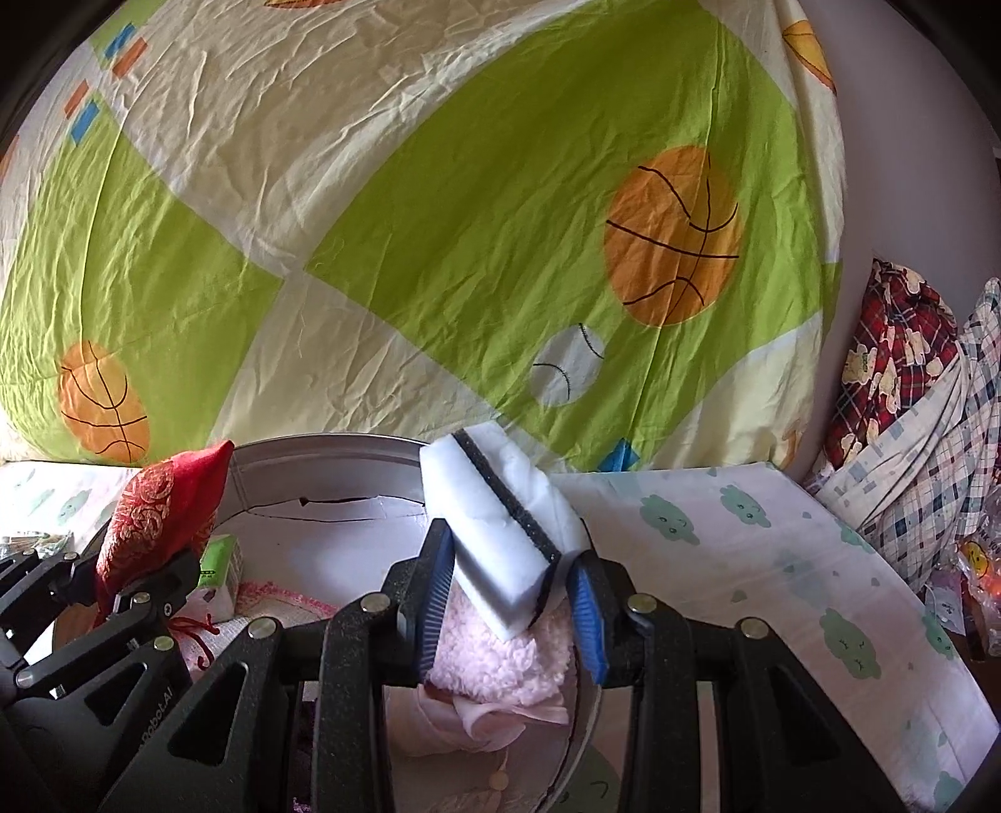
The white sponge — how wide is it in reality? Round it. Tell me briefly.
The breadth of the white sponge is about 3 centimeters.
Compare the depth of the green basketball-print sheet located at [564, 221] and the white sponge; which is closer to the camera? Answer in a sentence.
Measured from the camera, the closer of the green basketball-print sheet located at [564, 221] and the white sponge is the white sponge.
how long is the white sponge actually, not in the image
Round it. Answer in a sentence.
The object referred to as the white sponge is roughly 6 centimeters long.
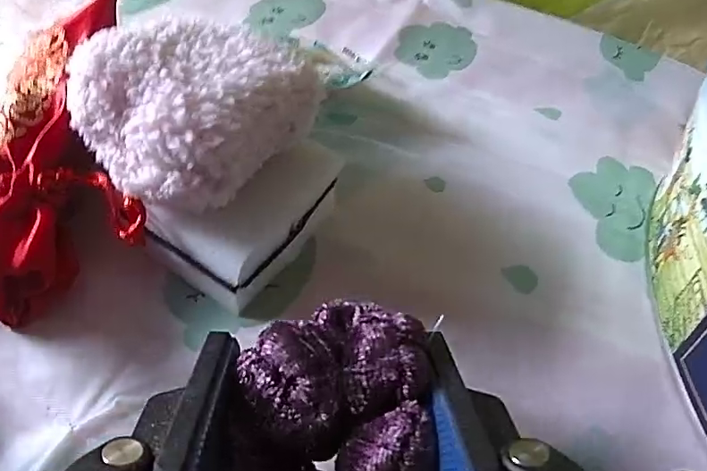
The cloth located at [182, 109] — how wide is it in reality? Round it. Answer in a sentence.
The breadth of the cloth located at [182, 109] is about 7 centimeters.
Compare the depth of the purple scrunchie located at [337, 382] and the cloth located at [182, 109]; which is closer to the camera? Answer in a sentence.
Measured from the camera, the closer of the purple scrunchie located at [337, 382] and the cloth located at [182, 109] is the purple scrunchie.
